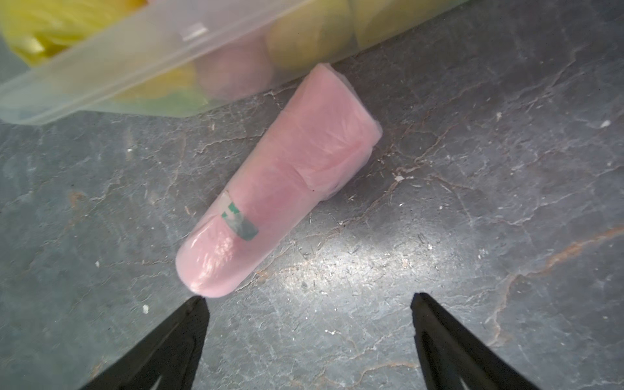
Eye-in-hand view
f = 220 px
<question>Operator question: how far should I jog the arm left/right and up/down to center on the paler pink roll located at (313,149)? Answer in a sentence.</question>
<answer>Move 0.2 cm to the right and 5.6 cm up.</answer>
<question>Forward gap along the gripper's axis between gripper tips and the paler pink roll located at (313,149)? Tell me briefly.</question>
<answer>4.2 cm ahead.</answer>
